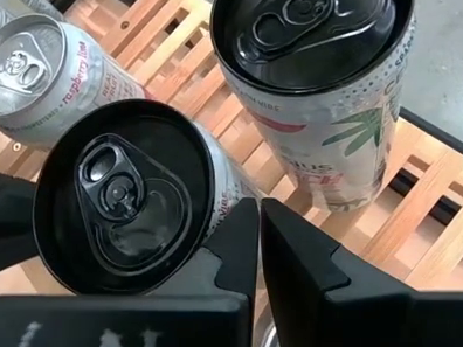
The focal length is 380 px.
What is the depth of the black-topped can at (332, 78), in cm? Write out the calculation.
Physical size ≈ 4.6 cm
Edges: (227, 78), (400, 78)
Size in the image = 400 - 227 = 173 px
Distance from the camera = focal length × physical size / size in the image = 380 × 4.6 / 173 = 10.1 cm
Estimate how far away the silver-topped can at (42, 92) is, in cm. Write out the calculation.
Physical size ≈ 6.0 cm
Edges: (4, 132), (94, 40)
Size in the image = √((94 - 4)² + (132 - 40)²) = 129 px
Distance from the camera = focal length × physical size / size in the image = 380 × 6.0 / 129 = 17.7 cm
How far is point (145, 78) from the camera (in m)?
0.305
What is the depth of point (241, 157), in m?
0.261
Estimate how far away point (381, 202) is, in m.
0.232
